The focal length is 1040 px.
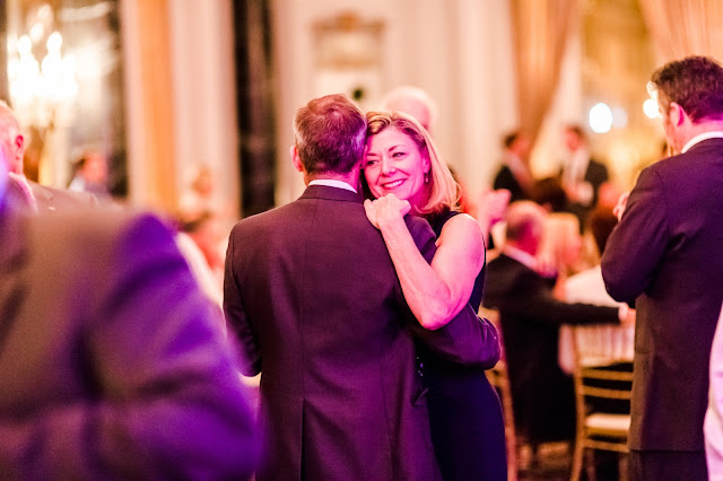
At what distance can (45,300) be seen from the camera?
3.47 ft

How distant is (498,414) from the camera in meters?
2.68

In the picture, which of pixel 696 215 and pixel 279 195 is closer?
pixel 696 215

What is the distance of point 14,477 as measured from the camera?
102 cm

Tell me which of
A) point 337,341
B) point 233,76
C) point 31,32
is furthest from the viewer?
point 233,76

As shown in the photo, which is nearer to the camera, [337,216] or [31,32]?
[337,216]

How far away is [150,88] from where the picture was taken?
9.93 metres

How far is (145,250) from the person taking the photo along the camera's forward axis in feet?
3.52

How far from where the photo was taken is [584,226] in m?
8.75

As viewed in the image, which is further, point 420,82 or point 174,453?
point 420,82

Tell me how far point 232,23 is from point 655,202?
8.10 m

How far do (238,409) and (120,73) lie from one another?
909 cm

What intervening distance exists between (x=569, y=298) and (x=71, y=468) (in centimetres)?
415

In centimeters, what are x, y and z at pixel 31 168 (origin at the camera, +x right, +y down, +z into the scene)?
(-114, -25, 359)

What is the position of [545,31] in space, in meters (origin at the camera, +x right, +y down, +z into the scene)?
(1.83, -2.09, 10.39)

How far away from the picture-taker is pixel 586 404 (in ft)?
16.0

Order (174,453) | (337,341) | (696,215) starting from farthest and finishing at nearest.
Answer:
(696,215) > (337,341) > (174,453)

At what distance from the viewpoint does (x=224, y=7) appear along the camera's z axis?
33.8ft

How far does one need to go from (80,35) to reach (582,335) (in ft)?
20.4

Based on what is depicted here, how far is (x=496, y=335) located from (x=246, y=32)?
8.20 metres

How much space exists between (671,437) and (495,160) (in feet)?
25.6

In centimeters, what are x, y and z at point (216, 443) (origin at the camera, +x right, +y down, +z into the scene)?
(-15, 21, 106)

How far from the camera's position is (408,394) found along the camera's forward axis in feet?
7.80
